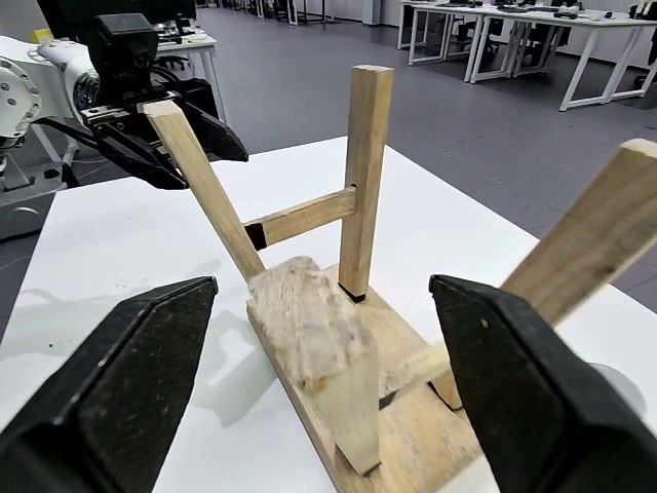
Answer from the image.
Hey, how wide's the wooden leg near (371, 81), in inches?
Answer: 1.1
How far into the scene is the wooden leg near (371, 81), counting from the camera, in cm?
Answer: 20.4
